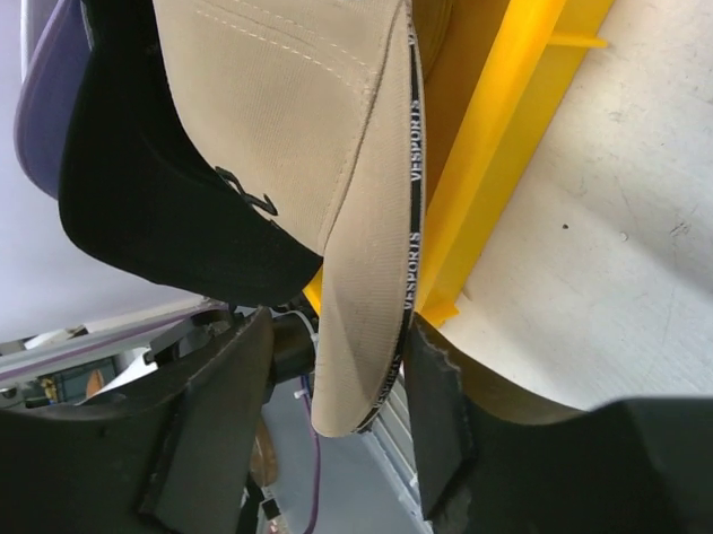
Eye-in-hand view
Looking through the camera, the black cap near (163, 209) is about 11.2 in away.
Judging by eye, the purple brim near (38, 107) is 9.6 in from the camera.
Relative to the camera, the spot at (349, 173) sits at a depth of 5.7 in.
Relative to the camera, the spot at (492, 508) sits at a depth of 2.5 in.
Measured from the camera, the spot at (669, 222) is 6.5 in away.
Measured in 3D, the distance from the purple brim near (38, 107) to the spot at (362, 50) is 8.5 in.
From the viewpoint of this photo, the spot at (303, 301) is 18.2 in away.
